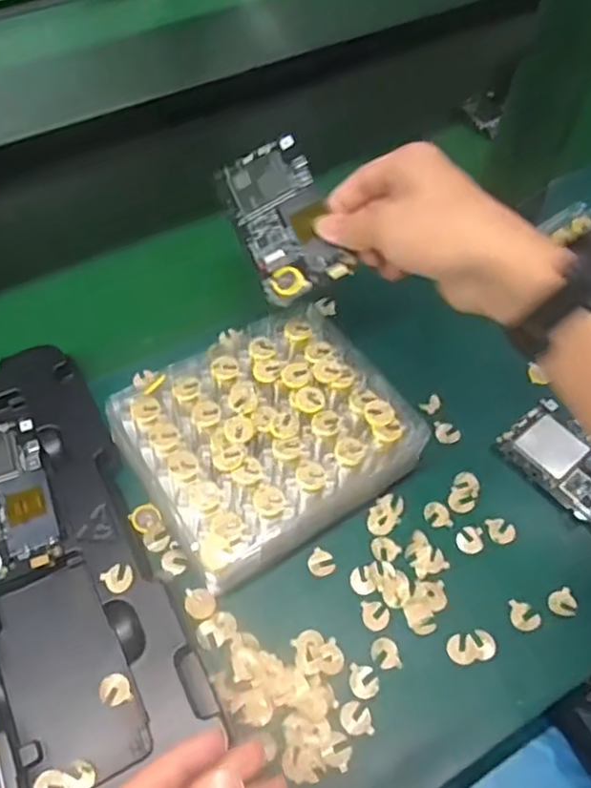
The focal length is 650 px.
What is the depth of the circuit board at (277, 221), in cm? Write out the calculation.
Opposite edges: (250, 151), (319, 292)
Real size ≈ 11.2 cm
Apparent size = sqrt((319 - 250)^2 + (292 - 151)^2) = 157 px
Depth = focal length * real size / apparent size = 650 * 11.2 / 157 = 46.4 cm
